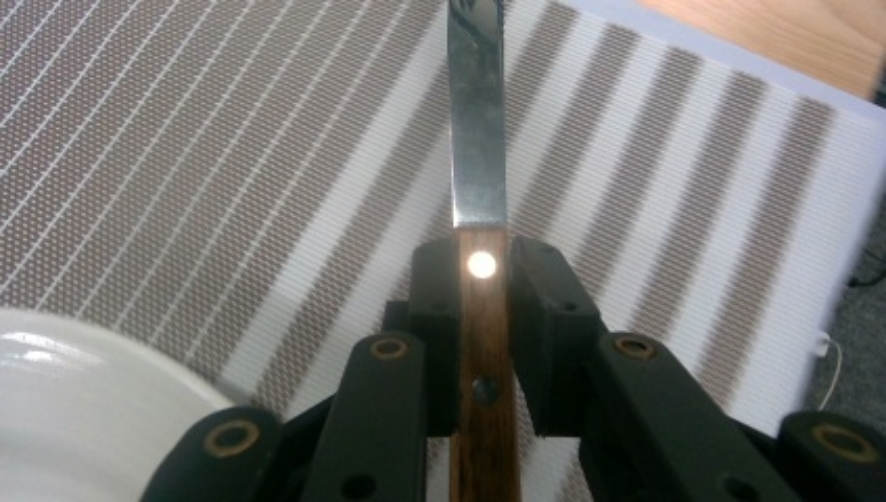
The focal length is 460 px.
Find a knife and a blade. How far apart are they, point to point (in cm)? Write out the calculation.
Knife: at (483, 465), depth ≈ 8.4 cm
Blade: at (475, 162), depth ≈ 9.5 cm
Gap across the image ≈ 5.8 cm
Depth gap = 9.5 - 8.4 = 1.1 cm
Distance = sqrt(gap across the image^2 + depth gap^2) = sqrt(5.8^2 + 1.1^2) = 5.9 cm
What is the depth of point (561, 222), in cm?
14.4
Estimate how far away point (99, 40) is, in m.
0.163
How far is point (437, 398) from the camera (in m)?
0.078
